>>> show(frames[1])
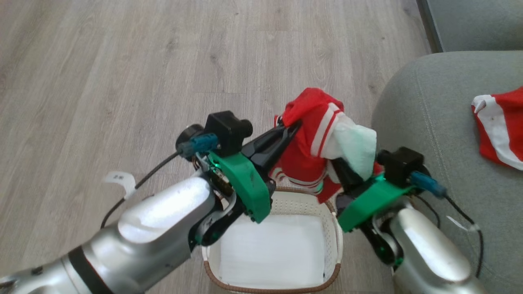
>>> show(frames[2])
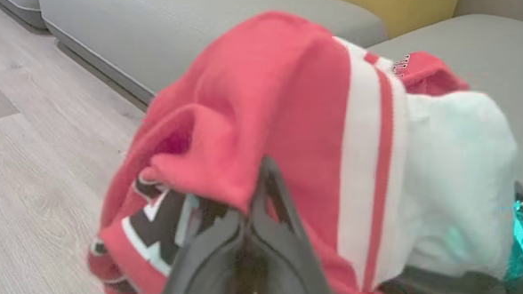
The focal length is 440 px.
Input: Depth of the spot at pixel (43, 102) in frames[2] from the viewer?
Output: About 1.298 m from the camera.
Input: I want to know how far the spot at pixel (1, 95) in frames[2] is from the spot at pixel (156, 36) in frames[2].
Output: They're about 0.579 m apart.
